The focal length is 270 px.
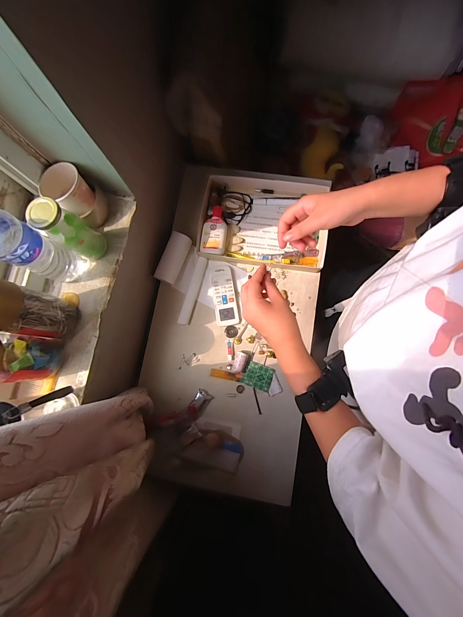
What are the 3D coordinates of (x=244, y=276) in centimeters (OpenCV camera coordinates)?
(3.3, -8.0, 68.8)

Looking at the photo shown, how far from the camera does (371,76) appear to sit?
0.899m

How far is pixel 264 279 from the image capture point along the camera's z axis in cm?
43.6

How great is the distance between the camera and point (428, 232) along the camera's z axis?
1.090 feet

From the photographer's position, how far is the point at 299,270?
68.3 cm

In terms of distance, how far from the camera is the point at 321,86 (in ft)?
3.059

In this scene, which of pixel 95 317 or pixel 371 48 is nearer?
pixel 95 317

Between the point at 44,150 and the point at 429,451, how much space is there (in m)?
0.641

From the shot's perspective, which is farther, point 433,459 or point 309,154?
point 309,154

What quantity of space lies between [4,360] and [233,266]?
48.5 centimetres

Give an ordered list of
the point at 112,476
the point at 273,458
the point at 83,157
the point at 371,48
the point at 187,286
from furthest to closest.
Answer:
the point at 371,48, the point at 187,286, the point at 273,458, the point at 83,157, the point at 112,476

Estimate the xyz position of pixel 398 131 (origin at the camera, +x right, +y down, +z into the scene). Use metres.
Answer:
(0.612, -0.648, 1.003)

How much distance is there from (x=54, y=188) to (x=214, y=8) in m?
0.728

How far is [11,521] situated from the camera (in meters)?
0.192

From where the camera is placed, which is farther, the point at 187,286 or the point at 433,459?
the point at 187,286

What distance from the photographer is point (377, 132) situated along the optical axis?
0.971m

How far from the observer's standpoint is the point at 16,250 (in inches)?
14.55

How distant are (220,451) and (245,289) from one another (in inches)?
15.88

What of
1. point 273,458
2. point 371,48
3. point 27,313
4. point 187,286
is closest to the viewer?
point 27,313

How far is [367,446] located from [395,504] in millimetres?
66

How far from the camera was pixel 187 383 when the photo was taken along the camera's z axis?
65.2 centimetres

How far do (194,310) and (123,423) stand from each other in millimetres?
301

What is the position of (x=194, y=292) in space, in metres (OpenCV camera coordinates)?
(-0.091, -0.040, 0.686)
